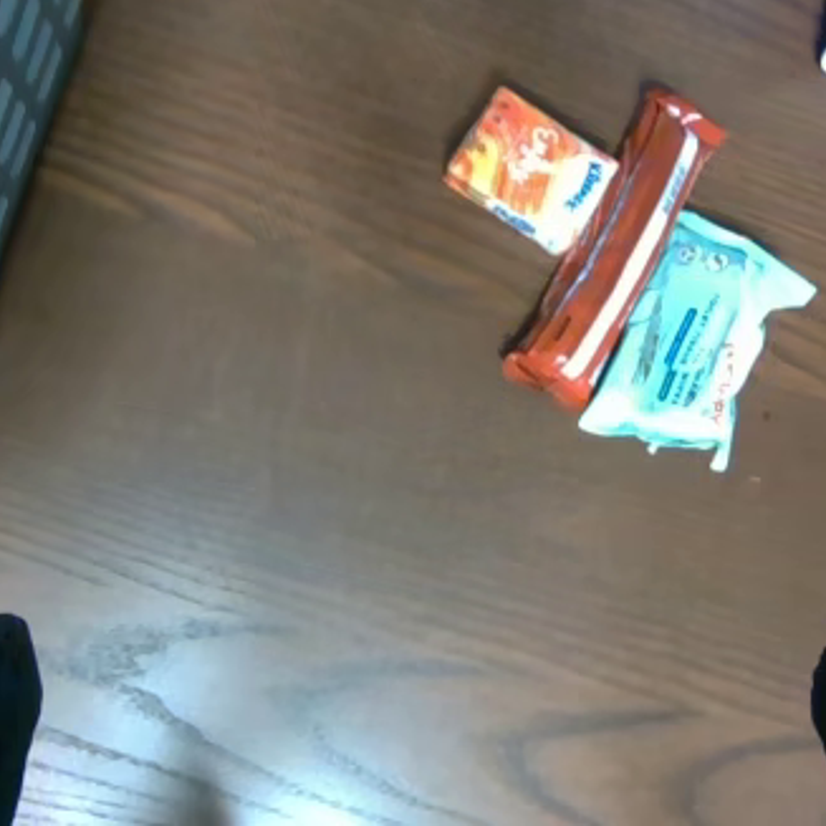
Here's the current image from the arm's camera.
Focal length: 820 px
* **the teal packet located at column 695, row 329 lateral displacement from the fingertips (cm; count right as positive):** 14
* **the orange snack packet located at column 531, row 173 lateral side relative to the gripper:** right
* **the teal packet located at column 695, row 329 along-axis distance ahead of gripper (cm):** 32
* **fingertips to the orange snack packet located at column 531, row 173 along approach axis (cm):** 35
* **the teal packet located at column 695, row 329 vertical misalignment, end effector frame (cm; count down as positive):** 9
